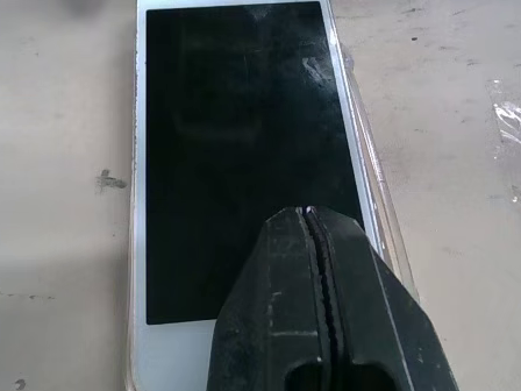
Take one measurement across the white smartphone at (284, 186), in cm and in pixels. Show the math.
Actual size ≈ 5.6 cm
Edges: (133, 183), (370, 188)
Size in the image = √((370 - 133)² + (188 - 183)²) = 237 px
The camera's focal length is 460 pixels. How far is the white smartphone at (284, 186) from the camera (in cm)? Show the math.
Distance from the camera = focal length · actual size / size in the image = 460 · 5.6 / 237 = 10.9 cm
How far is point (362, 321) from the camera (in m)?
0.061
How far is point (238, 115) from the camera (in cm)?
11.7
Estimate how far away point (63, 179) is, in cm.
12.1
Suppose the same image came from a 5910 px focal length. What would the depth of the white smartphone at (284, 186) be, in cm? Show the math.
Distance from the camera = focal length · actual size / size in the image = 5910 · 5.6 / 237 = 139.6 cm
